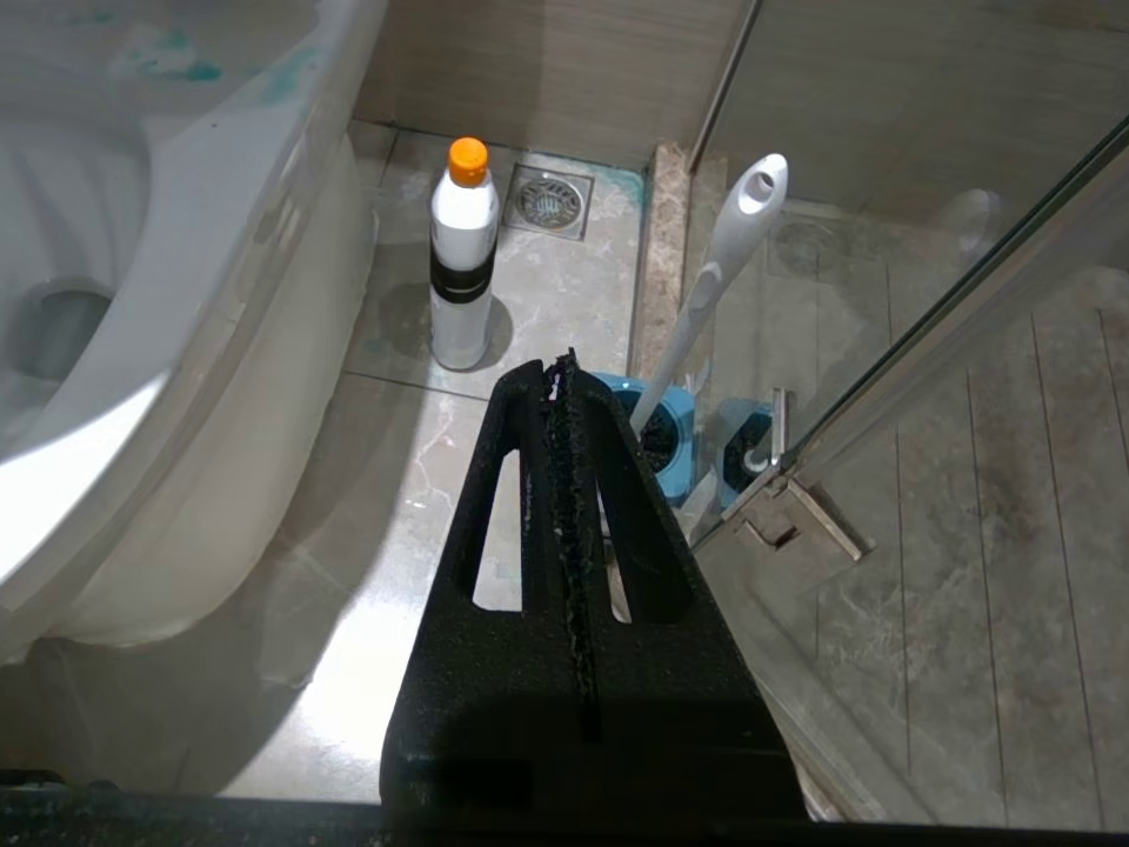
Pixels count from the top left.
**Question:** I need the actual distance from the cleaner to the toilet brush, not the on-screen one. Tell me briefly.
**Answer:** Around 0.280 meters.

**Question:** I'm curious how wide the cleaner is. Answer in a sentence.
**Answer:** I'd put it at 0.057 meters.

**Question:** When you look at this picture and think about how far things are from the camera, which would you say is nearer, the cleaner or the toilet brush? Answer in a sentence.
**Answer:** The nearer one is the toilet brush.

